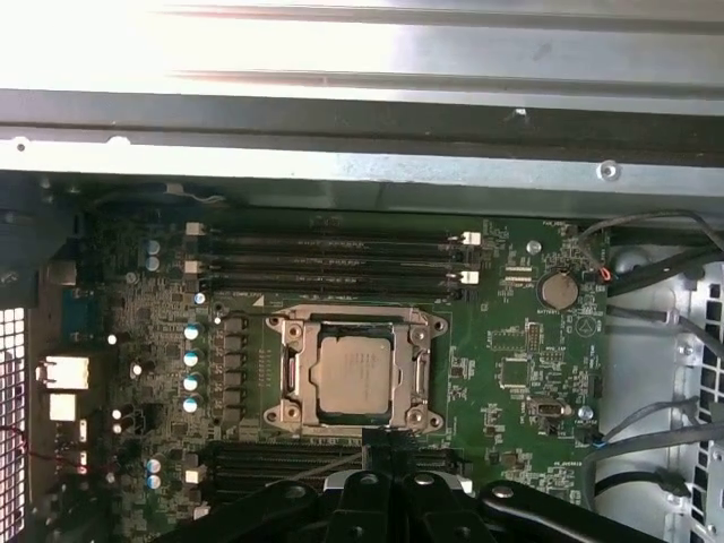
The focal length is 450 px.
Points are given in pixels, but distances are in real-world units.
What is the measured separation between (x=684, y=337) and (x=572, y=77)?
0.176 metres

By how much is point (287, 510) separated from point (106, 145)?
0.317 ft

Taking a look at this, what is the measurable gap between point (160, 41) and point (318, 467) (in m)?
0.279

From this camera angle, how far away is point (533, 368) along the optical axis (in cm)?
26.3

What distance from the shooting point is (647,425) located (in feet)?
0.908

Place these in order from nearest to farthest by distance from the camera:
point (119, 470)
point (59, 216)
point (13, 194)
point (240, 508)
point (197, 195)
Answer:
point (240, 508) < point (13, 194) < point (59, 216) < point (197, 195) < point (119, 470)

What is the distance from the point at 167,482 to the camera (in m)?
0.264

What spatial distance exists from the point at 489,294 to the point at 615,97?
0.150m

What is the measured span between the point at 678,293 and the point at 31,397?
0.375 m

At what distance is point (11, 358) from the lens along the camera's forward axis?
0.707 ft

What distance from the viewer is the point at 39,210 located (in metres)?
0.190

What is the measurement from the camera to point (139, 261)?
10.23 inches

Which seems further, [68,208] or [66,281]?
[66,281]

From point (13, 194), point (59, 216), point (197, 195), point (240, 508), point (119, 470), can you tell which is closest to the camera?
point (240, 508)

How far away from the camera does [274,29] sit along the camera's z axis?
278 millimetres

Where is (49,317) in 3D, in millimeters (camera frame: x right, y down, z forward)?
(-168, 22, 238)

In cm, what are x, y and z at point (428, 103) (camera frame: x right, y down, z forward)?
(1.6, -4.1, 10.6)

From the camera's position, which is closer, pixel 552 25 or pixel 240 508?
pixel 240 508

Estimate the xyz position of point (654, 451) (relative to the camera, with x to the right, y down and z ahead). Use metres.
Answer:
(0.183, 0.109, 0.276)

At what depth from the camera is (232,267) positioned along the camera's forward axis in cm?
25.8

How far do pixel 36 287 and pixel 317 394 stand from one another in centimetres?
15.8

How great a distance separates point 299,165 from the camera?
0.107 meters

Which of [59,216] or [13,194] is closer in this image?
[13,194]
